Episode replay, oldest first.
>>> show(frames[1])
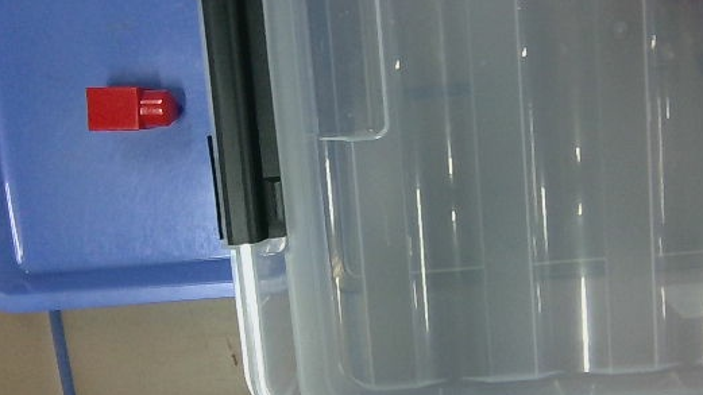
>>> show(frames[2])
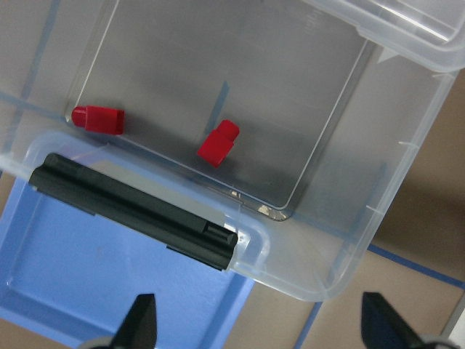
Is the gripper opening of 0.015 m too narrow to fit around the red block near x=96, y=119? yes
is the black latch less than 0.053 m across yes
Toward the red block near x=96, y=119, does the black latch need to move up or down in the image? up
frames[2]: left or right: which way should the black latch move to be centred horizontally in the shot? right
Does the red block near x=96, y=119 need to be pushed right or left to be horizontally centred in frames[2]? right
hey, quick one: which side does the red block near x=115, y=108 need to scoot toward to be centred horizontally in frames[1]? right
